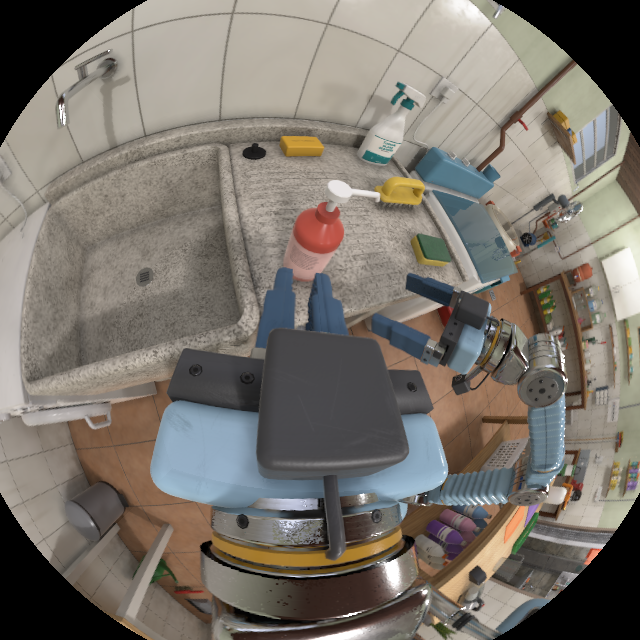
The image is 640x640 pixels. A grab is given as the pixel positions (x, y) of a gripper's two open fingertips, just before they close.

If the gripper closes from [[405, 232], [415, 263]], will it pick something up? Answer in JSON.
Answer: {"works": false, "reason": "slips"}

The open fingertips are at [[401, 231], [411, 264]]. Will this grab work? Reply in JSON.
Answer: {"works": false, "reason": "misses"}

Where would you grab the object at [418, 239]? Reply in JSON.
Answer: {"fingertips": [[412, 235], [426, 268]]}

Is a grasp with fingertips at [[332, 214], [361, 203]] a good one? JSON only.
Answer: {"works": false, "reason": "finger_hits_object"}

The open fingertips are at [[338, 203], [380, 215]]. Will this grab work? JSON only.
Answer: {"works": false, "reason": "finger_hits_object"}

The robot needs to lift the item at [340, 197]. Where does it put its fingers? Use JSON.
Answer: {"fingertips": [[315, 208], [371, 204]]}

